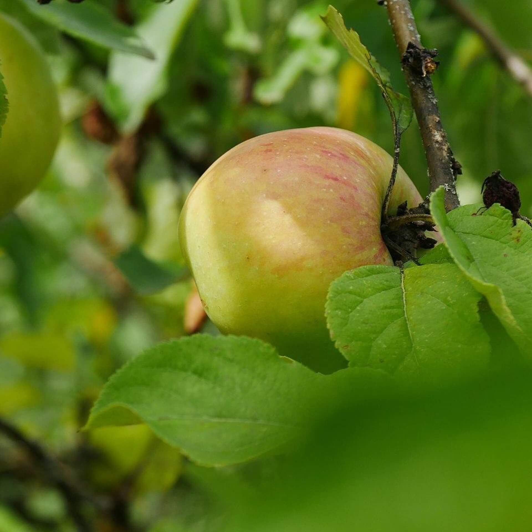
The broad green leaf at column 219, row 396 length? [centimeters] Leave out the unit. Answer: 7.1
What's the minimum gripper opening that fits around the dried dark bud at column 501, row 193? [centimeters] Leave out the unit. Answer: 1.0
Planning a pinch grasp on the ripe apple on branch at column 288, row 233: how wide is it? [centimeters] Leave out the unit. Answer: 7.0
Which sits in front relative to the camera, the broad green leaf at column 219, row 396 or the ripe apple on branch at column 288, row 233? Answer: broad green leaf
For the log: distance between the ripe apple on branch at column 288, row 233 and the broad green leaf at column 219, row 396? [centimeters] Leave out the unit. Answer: 6.8
